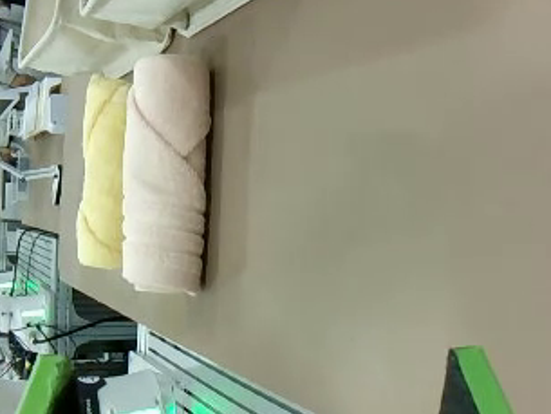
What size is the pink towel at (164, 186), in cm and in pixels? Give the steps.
Real size ≈ 20.9 cm
Edge pixels: (159, 292), (171, 55)
Size in the image = √((171 − 159)² + (292 − 55)²) = 237 px
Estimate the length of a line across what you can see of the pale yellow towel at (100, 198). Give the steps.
Real size ≈ 21.2 cm
Edge pixels: (98, 266), (104, 78)
Size in the image = √((104 − 98)² + (266 − 78)²) = 188 px
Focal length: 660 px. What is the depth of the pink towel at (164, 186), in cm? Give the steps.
Depth = focal length × real size ÷ size in the image = 660 × 20.9 ÷ 237 = 58.2 cm
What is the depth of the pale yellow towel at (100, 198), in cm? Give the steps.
Depth = focal length × real size ÷ size in the image = 660 × 21.2 ÷ 188 = 74.4 cm
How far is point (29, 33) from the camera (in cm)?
89.2
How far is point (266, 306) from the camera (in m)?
0.491
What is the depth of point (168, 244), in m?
0.562
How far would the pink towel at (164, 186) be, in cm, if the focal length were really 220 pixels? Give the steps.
Depth = focal length × real size ÷ size in the image = 220 × 20.9 ÷ 237 = 19.4 cm
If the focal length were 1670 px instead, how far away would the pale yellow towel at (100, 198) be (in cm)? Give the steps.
Depth = focal length × real size ÷ size in the image = 1670 × 21.2 ÷ 188 = 188.3 cm
